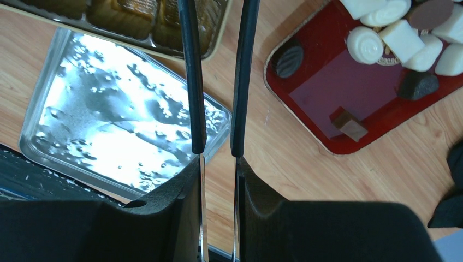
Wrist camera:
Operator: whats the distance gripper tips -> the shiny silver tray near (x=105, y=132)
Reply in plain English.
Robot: Distance from the fingertips to the shiny silver tray near (x=105, y=132): 17.8 centimeters.
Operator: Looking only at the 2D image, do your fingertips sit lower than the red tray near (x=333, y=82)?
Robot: Yep.
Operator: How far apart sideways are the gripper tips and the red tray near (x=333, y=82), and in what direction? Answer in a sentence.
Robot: To be in line with the red tray near (x=333, y=82), the fingertips should slide 11.5 centimeters right.
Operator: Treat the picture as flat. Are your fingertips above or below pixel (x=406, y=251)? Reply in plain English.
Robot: In the picture, the fingertips are above pixel (x=406, y=251).
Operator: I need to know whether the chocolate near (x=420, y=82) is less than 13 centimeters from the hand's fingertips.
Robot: nope
